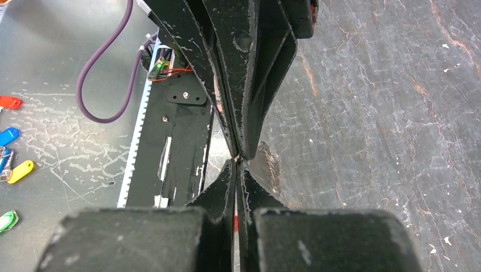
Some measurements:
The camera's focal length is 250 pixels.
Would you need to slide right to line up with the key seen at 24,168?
No.
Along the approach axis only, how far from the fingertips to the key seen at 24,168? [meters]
Approx. 0.131 meters.
